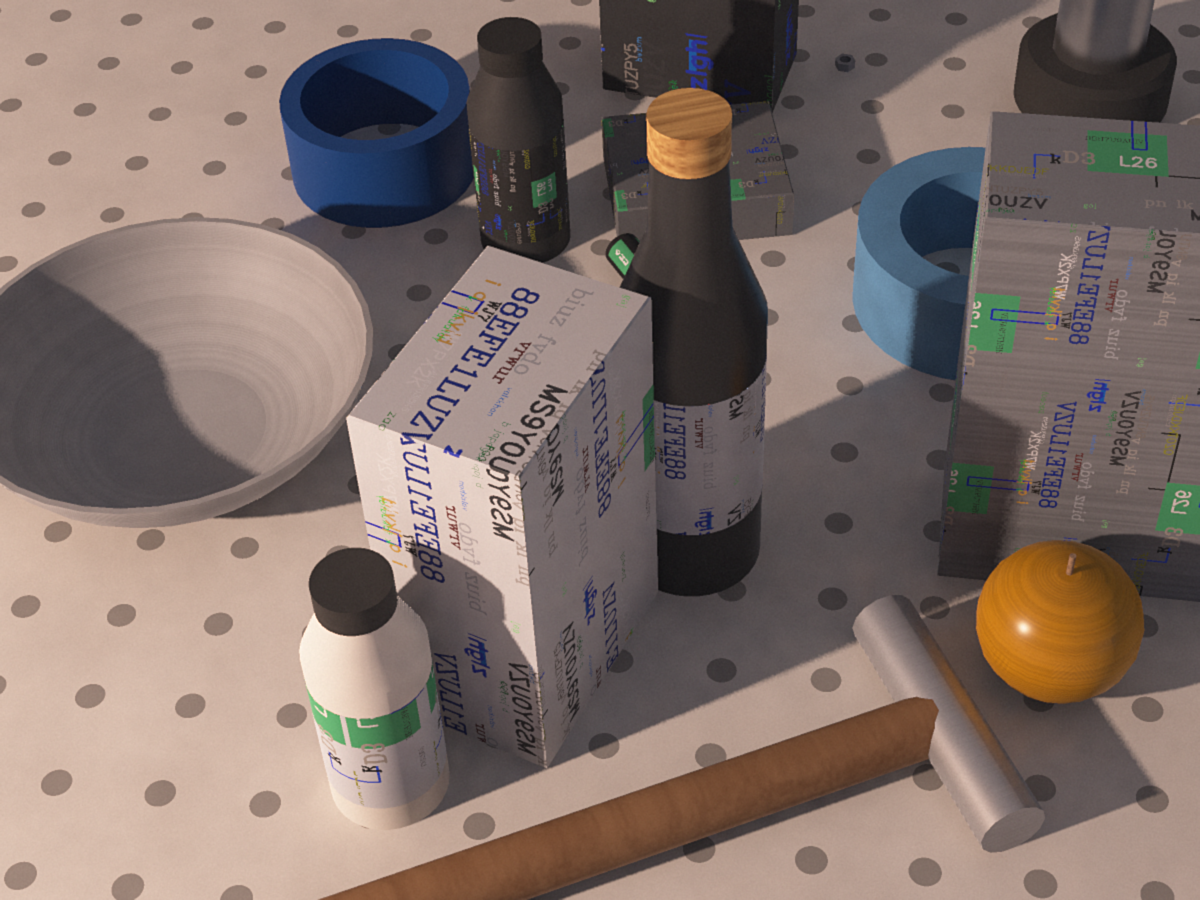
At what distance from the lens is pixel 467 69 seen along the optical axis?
1.12 meters

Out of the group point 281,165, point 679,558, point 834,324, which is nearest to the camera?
point 679,558

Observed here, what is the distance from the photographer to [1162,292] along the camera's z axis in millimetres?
725

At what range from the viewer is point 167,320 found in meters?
0.96

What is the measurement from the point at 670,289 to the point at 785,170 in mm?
282

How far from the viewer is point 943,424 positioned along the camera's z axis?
3.016ft

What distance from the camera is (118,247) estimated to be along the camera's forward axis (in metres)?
0.96

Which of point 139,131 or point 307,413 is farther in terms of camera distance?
point 139,131

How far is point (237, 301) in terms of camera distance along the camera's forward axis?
3.162ft

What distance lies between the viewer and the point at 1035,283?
0.73 metres

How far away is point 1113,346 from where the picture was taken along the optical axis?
0.75 metres

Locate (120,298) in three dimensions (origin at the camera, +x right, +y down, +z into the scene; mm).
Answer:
(-229, -72, 961)

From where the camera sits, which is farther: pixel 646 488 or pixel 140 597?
pixel 140 597

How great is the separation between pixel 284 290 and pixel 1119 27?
1.439 feet

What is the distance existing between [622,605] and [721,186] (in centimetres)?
18.9

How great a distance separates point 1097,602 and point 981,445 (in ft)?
0.25

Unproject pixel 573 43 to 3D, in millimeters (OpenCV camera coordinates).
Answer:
(-15, -229, 1133)
